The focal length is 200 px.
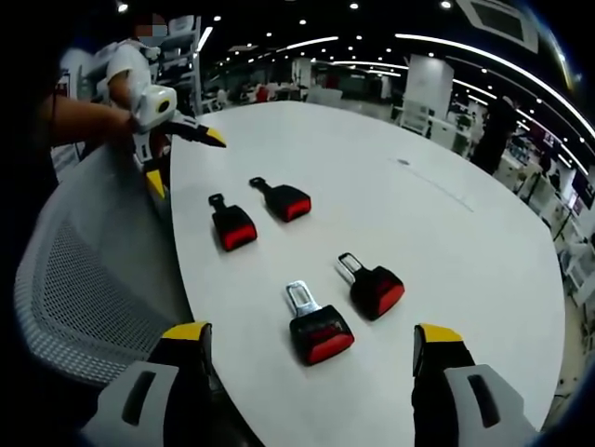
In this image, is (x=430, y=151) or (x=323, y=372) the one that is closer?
(x=323, y=372)

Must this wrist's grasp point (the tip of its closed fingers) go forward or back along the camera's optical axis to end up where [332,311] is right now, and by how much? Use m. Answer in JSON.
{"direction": "forward", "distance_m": 0.055}

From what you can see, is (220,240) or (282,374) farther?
(220,240)

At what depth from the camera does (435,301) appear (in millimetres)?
209

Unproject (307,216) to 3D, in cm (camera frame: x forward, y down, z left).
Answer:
(32.4, -2.5, -0.6)

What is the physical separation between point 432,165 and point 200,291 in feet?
2.45

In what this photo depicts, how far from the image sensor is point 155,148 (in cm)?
25.7

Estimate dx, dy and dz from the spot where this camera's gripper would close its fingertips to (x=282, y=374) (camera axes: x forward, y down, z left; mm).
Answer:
(27, 74, 24)

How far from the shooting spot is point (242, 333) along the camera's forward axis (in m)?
0.18

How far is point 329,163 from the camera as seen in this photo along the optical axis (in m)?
0.48

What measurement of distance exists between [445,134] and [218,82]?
5.31 metres

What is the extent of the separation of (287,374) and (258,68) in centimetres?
601.2

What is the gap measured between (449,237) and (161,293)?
0.48 meters

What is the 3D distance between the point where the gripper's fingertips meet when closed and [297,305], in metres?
0.09

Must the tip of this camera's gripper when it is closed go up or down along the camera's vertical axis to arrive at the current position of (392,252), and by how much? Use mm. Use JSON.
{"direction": "up", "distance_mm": 31}

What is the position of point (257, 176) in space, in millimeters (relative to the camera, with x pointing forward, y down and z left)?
(421, -123, 103)

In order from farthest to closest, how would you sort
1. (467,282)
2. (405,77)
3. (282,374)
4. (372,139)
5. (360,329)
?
1. (405,77)
2. (372,139)
3. (467,282)
4. (360,329)
5. (282,374)

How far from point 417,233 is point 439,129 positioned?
293.2cm

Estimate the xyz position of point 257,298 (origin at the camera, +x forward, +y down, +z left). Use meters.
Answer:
(0.214, 0.076, 0.053)

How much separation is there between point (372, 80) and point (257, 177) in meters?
5.71

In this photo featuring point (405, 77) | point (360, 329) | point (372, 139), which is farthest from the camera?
point (405, 77)

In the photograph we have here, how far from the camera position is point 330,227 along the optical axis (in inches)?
12.06

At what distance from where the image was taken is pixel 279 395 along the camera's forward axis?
0.450ft

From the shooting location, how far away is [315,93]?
4.839 feet

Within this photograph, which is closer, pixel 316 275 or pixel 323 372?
pixel 323 372

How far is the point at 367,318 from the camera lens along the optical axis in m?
0.20

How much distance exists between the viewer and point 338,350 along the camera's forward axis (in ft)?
0.53
